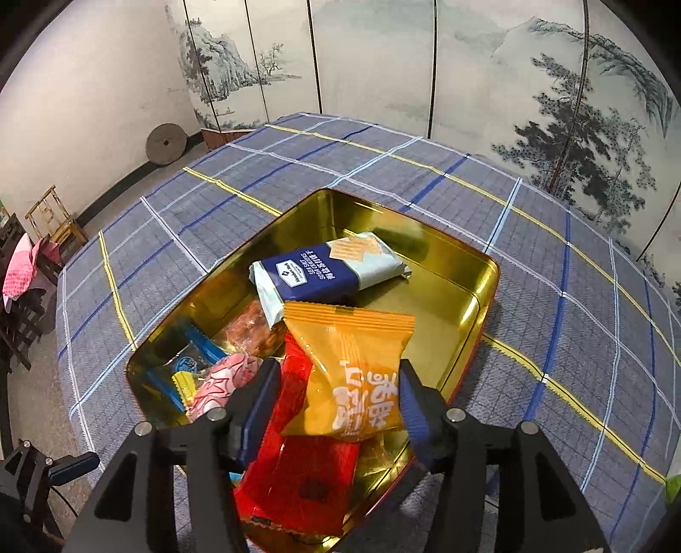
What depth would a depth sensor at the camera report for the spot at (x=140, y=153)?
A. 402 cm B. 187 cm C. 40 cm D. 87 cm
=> B. 187 cm
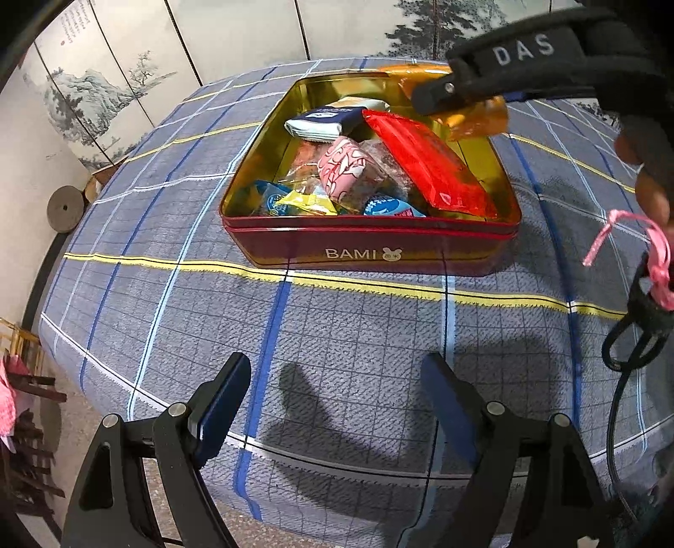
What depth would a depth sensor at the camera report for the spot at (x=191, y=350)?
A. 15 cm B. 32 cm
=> A. 15 cm
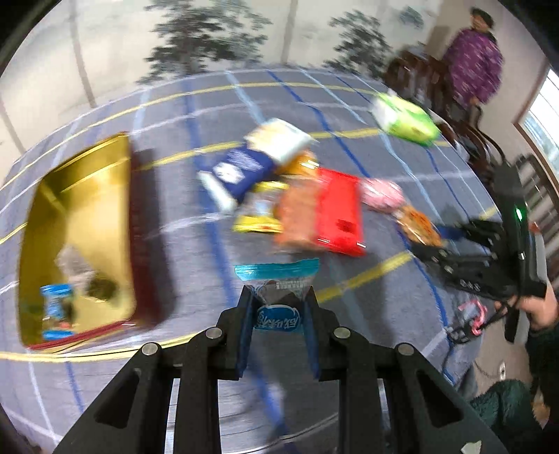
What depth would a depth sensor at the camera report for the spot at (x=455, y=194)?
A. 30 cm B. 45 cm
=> A. 30 cm
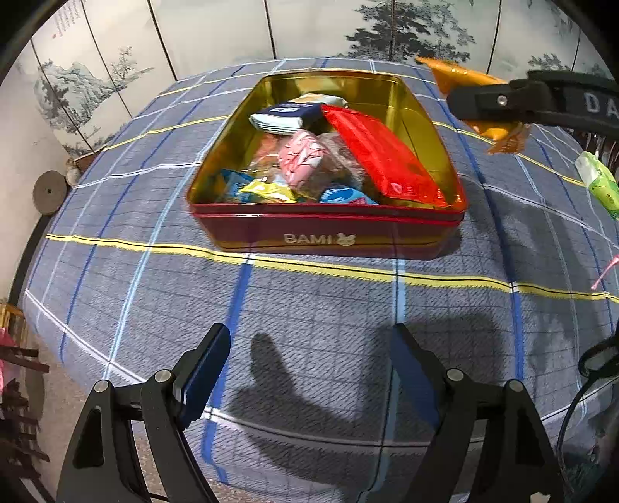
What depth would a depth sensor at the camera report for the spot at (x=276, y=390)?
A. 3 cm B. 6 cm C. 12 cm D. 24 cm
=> C. 12 cm
